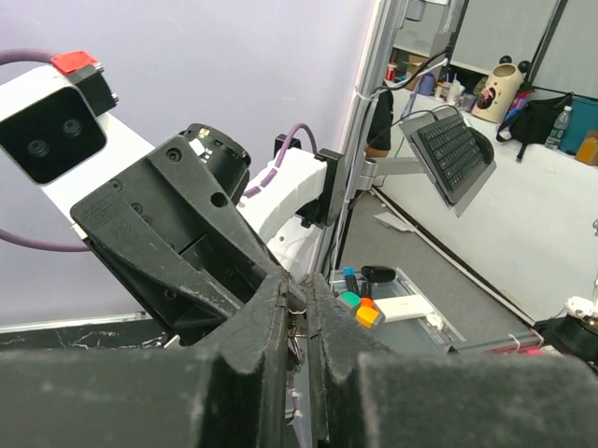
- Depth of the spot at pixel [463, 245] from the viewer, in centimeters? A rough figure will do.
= 273
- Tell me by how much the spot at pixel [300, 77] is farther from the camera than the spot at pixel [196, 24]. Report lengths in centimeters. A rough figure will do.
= 10
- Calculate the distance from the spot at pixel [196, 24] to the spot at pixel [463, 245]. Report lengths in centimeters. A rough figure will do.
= 252
